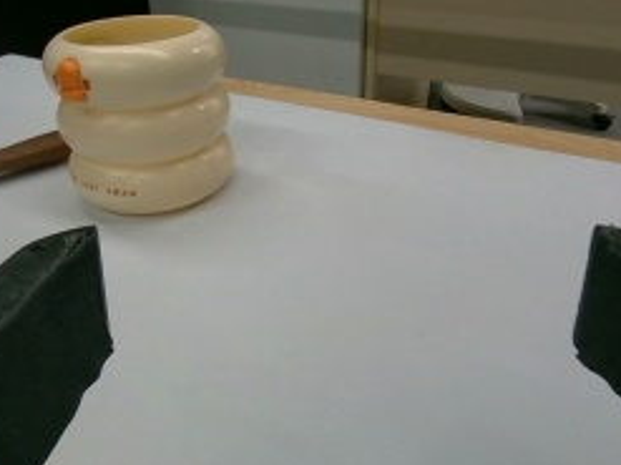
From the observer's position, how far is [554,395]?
8.29 inches

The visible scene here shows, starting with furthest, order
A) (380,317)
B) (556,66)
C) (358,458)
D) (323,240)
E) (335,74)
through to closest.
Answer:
(335,74) > (556,66) > (323,240) > (380,317) > (358,458)

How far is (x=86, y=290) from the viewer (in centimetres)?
8.4

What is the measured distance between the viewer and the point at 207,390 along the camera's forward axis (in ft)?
0.70

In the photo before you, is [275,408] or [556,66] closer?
[275,408]

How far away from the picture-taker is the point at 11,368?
65 mm

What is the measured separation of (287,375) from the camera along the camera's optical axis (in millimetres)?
220

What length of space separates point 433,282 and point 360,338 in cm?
5.4

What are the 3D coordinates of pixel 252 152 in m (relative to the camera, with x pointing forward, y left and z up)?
(0.402, 0.043, 0.060)

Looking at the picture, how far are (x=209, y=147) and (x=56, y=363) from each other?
0.26 m

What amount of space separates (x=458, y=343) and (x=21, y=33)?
46.46 inches

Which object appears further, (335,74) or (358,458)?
(335,74)

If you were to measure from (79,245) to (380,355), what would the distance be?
16.7 cm

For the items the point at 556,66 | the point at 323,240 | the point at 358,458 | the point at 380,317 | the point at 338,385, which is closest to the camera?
the point at 358,458

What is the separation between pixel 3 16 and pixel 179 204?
99.8cm

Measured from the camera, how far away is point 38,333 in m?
0.07

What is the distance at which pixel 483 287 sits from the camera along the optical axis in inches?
10.46

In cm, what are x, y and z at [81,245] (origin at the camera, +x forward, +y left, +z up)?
(8.3, 3.5, -0.2)

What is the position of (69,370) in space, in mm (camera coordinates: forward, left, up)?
(79, 35, -20)

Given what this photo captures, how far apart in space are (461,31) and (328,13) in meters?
0.37

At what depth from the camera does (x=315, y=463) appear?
0.612 ft

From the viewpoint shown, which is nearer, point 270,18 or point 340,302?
point 340,302

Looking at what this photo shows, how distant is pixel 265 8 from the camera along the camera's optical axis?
1586 mm
